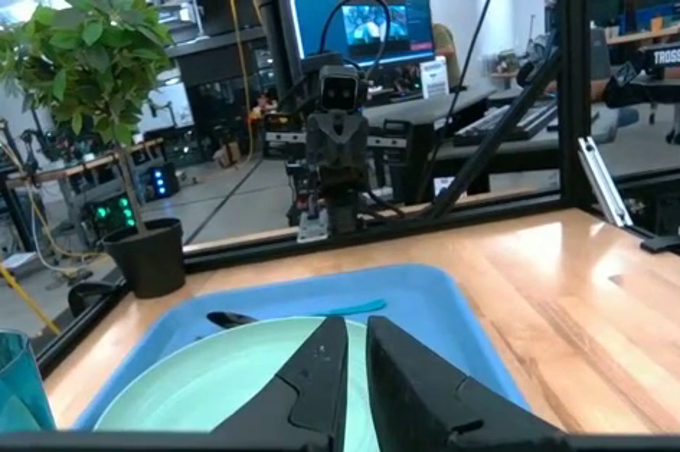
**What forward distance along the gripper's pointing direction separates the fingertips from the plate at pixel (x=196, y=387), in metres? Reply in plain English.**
The plate at pixel (x=196, y=387) lies ahead of the gripper tips, along the gripper axis, by 0.266 m.

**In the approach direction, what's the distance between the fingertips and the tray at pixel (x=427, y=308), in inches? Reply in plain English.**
The forward distance from the fingertips along the gripper's pointing direction to the tray at pixel (x=427, y=308) is 14.2 in.

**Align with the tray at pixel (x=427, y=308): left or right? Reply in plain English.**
With respect to the fingers, the tray at pixel (x=427, y=308) is located on the right.

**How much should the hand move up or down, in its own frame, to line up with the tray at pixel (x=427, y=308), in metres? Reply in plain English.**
The TCP, moving up or down in the tool frame to center on the tray at pixel (x=427, y=308), needs to go 0.163 m down.

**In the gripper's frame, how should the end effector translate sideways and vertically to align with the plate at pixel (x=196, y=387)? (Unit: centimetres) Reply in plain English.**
The alignment correction needed for the plate at pixel (x=196, y=387) in the gripper frame is 11.6 cm left and 19.7 cm down.

